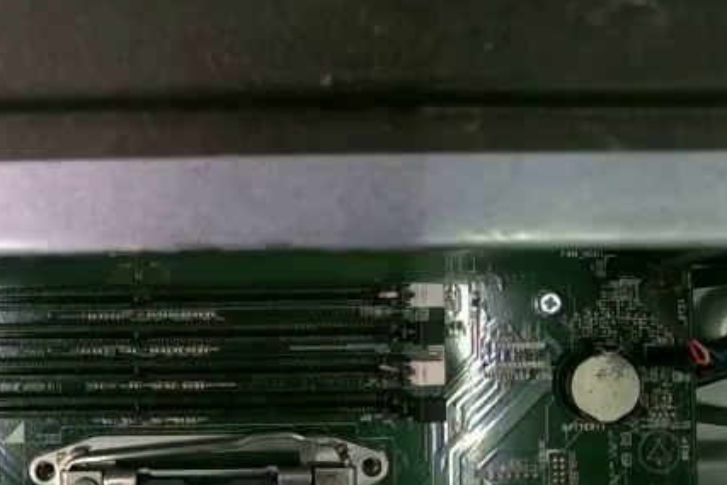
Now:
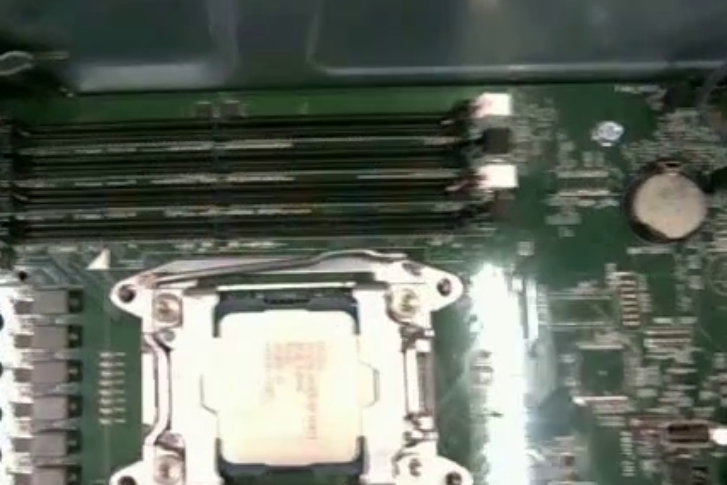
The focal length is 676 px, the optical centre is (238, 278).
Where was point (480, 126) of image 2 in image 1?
[414, 310]
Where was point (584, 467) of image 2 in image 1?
out of view
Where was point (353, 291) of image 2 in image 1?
[277, 479]
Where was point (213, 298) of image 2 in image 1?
[132, 483]
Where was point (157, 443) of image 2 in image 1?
out of view
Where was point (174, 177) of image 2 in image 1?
[93, 348]
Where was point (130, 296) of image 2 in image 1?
[47, 474]
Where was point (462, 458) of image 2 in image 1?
out of view
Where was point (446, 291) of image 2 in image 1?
[373, 472]
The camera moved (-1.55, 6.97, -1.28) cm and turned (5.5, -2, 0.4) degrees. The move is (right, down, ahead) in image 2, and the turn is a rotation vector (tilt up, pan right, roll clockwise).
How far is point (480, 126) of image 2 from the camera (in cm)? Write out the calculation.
In image 1: (414, 310)
Lens distortion: small
Corrected for the turn = (414, 310) rotated by (-5.5, 2, -0.4) degrees = (442, 375)
Disparity in y = 375 - 126 = 249 px
Pixels from centre = 375 - 278 = 97 px
Depth = (focal length × move down - pixels from centre × move ahead) / disparity = (676 × 6.97 - 97 × (-1.28)) / 249 = (4711.72 - (-124.16)) / 249 = 4835.88 / 249 = 19.4 cm
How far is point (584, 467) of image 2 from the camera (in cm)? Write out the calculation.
In image 1: out of view, so can't triangulate
Depth by eye ≈ 19.3 cm
